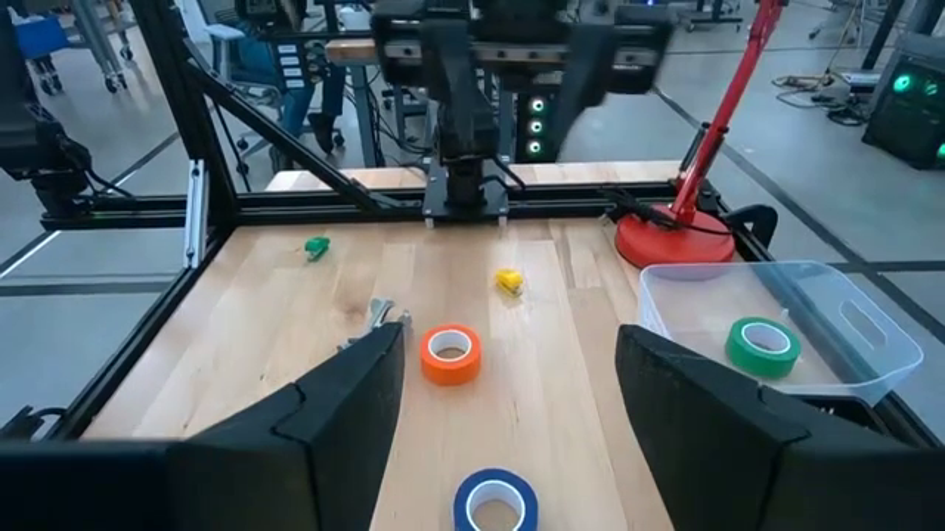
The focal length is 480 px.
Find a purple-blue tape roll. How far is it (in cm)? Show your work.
Location: (493, 484)
Edge pixels: (455, 500), (536, 500)
Span in pixels = 536 - 455 = 81 px
Actual span: about 5.9 cm
Distance = focal length * actual span / span in pixels = 480 * 5.9 / 81 = 35.0 cm
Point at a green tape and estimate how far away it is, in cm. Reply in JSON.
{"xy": [762, 345], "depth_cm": 46.9}
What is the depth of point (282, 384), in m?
0.474
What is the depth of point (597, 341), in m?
0.510
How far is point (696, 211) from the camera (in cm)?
65.2
